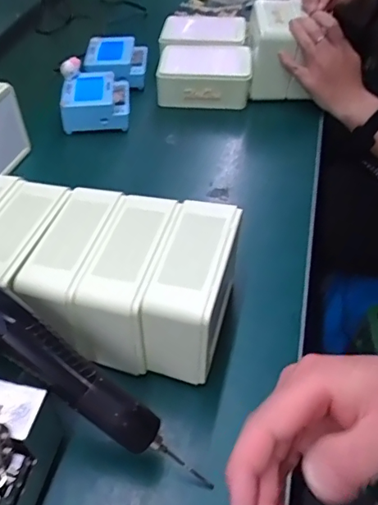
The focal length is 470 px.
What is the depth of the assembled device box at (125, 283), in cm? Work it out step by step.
Opposite edges: (134, 196), (102, 364)
Real span ≈ 16.0 cm
Apparent span = √((134 − 102)² + (364 − 196)²) = 171 px
Depth = focal length × real span / apparent span = 470 × 16.0 / 171 = 44.0 cm
